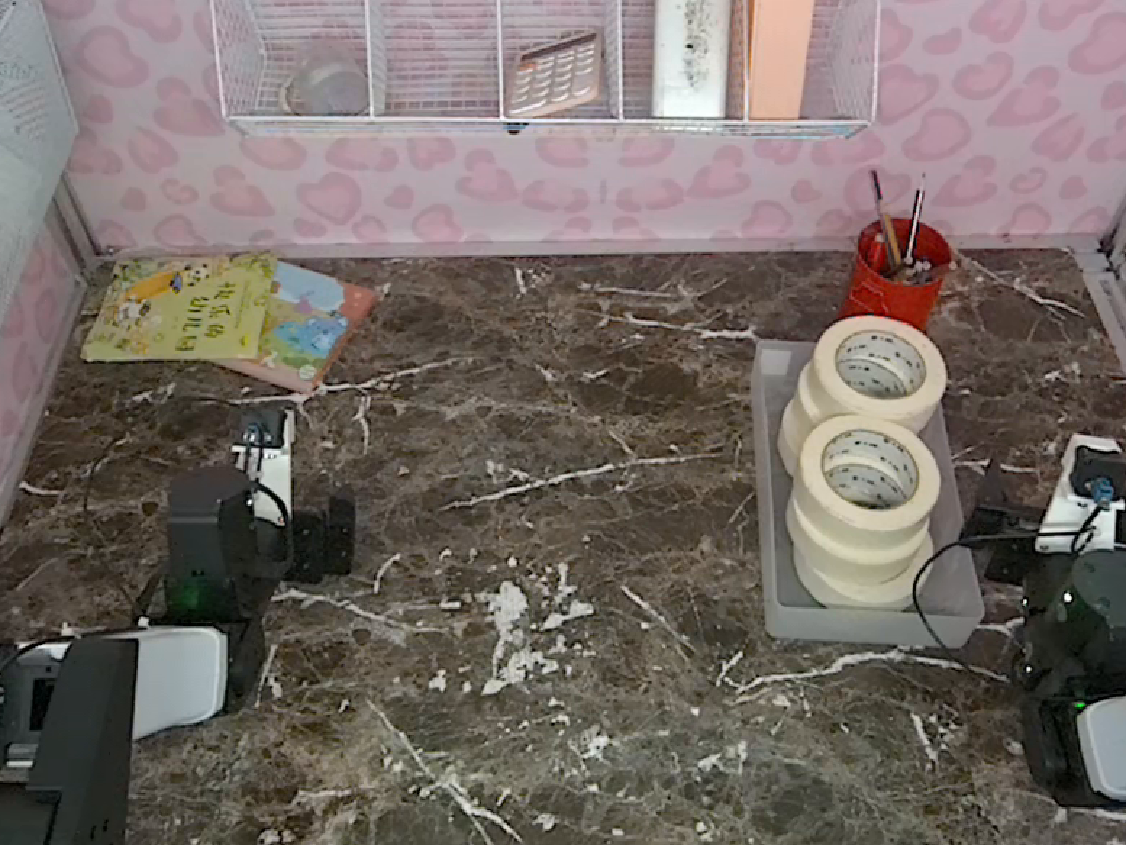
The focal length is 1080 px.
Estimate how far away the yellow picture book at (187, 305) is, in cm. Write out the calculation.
Real size ≈ 20.0 cm
Edge pixels: (97, 305), (277, 305)
Size in the image = 277 - 97 = 180 px
Depth = focal length * real size / size in the image = 1080 * 20.0 / 180 = 120.0 cm
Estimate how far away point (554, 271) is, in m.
1.224
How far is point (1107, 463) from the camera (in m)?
0.768
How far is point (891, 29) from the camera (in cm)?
106.6
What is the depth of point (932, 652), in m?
0.927
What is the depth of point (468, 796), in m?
0.855
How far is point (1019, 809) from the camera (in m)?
0.847
